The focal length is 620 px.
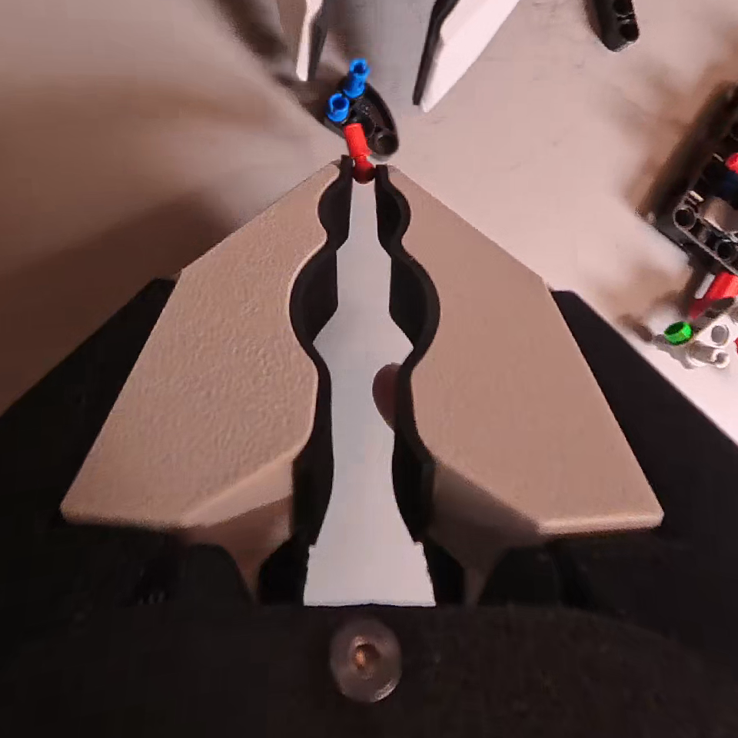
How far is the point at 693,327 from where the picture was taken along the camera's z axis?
0.568 feet

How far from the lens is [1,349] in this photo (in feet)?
0.534

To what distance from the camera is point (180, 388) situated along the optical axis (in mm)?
81

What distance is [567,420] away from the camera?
0.254 ft

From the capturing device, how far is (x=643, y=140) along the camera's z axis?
0.579 feet

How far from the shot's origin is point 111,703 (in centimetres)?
5.4

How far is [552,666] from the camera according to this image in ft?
0.184

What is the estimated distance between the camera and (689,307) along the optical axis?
18.7cm
